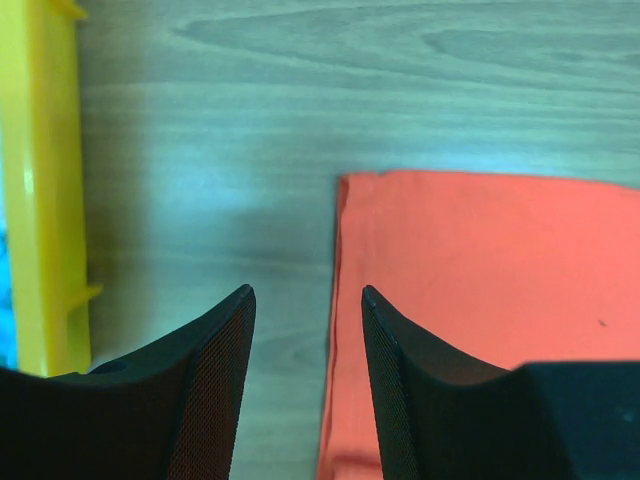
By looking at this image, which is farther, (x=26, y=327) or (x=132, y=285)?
(x=132, y=285)

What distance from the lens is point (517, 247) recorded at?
22.1 cm

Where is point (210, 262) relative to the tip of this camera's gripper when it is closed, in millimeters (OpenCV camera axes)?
(-53, -9, 57)

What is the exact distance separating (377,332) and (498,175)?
149 millimetres

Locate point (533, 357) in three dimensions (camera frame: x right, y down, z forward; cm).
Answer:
(12.7, 6.8, 23.4)

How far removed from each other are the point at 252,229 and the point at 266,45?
92 mm

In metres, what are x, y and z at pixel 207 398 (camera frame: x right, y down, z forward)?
(-0.026, 0.035, 0.088)

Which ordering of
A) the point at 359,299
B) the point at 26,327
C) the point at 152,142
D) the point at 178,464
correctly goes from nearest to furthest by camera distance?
the point at 178,464, the point at 26,327, the point at 152,142, the point at 359,299

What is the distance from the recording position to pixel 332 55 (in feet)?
0.642

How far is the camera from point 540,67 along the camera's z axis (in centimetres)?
20.7

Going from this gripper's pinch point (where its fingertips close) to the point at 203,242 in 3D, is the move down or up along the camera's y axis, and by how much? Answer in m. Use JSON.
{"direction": "up", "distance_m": 0.020}

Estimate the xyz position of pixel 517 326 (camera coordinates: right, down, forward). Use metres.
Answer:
(0.115, 0.048, 0.229)

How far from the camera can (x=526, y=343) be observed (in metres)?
0.232

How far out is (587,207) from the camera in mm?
222

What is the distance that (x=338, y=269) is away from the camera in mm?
213

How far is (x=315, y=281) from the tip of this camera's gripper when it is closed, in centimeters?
6.4

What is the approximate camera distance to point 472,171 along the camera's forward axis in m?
0.212

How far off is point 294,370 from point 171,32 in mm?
185

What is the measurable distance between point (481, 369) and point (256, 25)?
187 mm

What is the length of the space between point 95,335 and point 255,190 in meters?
0.115

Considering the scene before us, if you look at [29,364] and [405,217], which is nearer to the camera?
[29,364]

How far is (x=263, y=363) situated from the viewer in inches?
8.57

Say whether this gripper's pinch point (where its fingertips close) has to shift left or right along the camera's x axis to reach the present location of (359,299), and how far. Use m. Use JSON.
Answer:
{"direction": "right", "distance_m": 0.027}

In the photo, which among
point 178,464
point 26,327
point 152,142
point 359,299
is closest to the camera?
point 178,464

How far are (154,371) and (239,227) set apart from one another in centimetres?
13.9

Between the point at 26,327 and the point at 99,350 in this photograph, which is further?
the point at 99,350

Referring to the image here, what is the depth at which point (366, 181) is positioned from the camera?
207 millimetres
